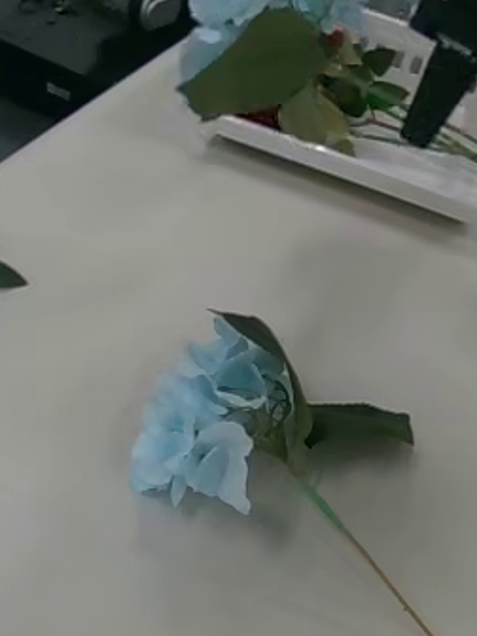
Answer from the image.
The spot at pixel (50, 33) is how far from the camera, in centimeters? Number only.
251.5
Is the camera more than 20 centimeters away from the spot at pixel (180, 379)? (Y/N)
Y
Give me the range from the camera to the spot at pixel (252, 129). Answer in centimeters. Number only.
82.5
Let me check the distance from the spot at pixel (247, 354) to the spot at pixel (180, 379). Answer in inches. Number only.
1.7
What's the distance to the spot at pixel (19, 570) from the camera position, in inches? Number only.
16.5
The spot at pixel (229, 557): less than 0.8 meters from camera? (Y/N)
Y
